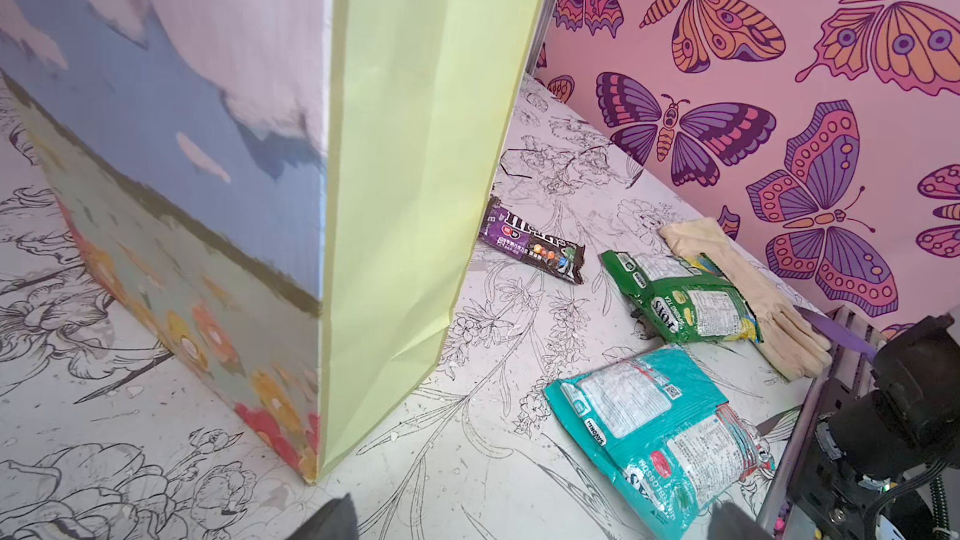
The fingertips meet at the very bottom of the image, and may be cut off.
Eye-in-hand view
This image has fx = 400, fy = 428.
how much to nudge the hand left or right for the green-and-yellow packet at (685, 297)
=> I need to move sideways to line up with the green-and-yellow packet at (685, 297), and the move is 15.8 cm right.
Compared with the jaws, is the paper bag at (402, 165) on the left or the right?
=> With respect to the fingers, the paper bag at (402, 165) is located on the left.
How far ahead of the fingertips is the green-and-yellow packet at (685, 297), measured along the gripper's pointing direction?
=> Moving straight along its axis, the tool tip reaches the level of the green-and-yellow packet at (685, 297) after 31.0 cm.
In the tool frame, what's the up/down move from the current aim to the paper bag at (402, 165)?
=> The TCP, moving up or down in the tool frame to center on the paper bag at (402, 165), needs to go 6.5 cm up.
What's the depth to the paper bag at (402, 165)?
=> The range from the camera to the paper bag at (402, 165) is 13.3 cm.
